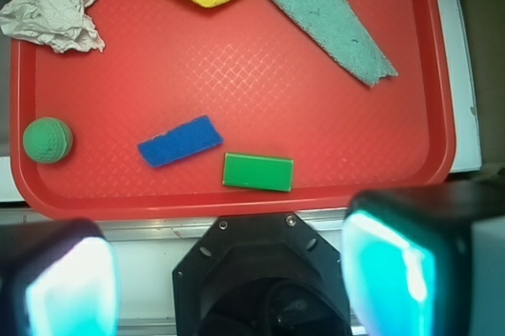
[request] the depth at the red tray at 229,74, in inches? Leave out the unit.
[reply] 13.5
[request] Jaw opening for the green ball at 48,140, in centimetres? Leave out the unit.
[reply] 4.6
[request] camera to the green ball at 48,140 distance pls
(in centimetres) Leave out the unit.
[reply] 30.3
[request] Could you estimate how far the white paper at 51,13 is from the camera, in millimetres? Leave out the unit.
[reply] 325
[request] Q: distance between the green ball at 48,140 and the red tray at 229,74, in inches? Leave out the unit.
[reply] 7.7
